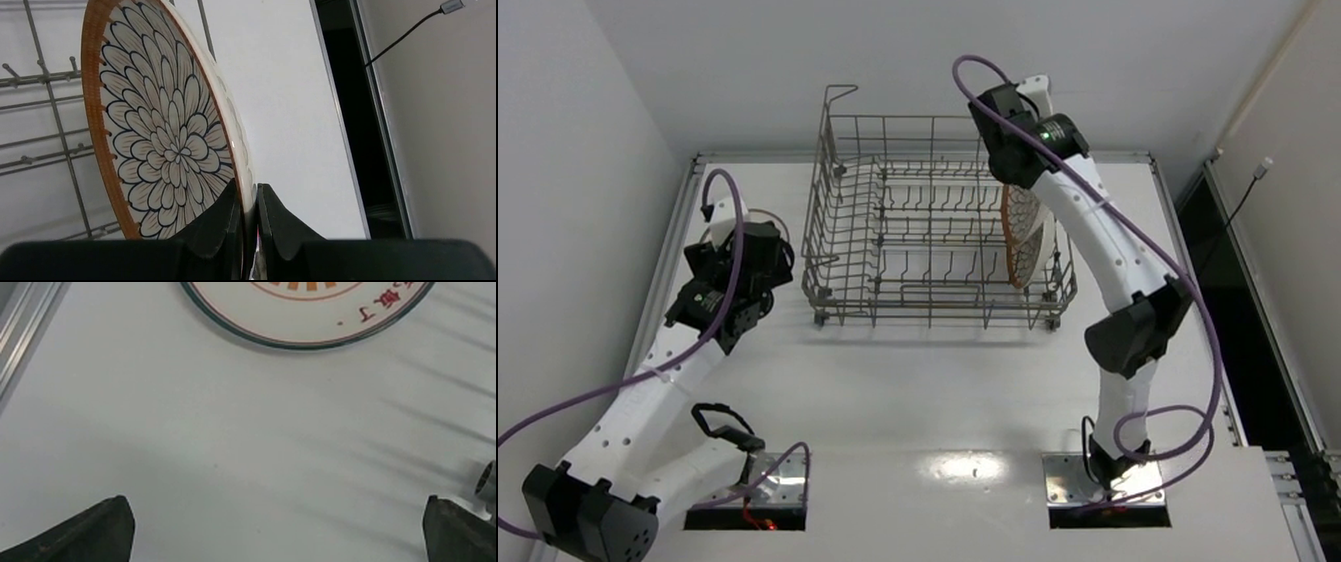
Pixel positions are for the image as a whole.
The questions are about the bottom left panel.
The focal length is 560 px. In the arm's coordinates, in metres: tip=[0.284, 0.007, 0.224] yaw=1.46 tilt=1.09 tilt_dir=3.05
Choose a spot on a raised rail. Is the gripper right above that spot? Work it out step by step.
Raised rail: pixel (25, 340)
Spot straight below the gripper: (305, 543)
Error right in the image ≈ -0.212 m
Error up in the image ≈ 0.155 m
Image right, in the arm's axes = (cos(yaw), sin(yaw)) = (cos(1.46), sin(1.46)) = (0.111, 0.994)
Image up, in the arm's axes = (-sin(yaw), cos(yaw)) = (-0.994, 0.111)
Move = error right * image right + error up * image up = -0.212 * (0.111, 0.994) + 0.155 * (-0.994, 0.111) = (-0.178, -0.194) m
Target = tip + move = (0.284, 0.007) + (-0.178, -0.194) = (0.106, -0.187) m
Length of the move = sqrt((-0.178)^2 + (-0.194)^2) = 0.263 m
Lined up (within 0.02 m)? 0.263 >= 0.02, so no
